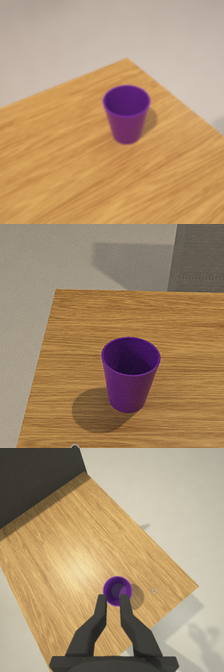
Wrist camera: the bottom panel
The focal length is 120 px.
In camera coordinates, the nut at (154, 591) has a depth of 420 mm.
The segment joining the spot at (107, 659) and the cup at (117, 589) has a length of 371 mm.
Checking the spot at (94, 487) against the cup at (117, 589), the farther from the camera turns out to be the spot at (94, 487).
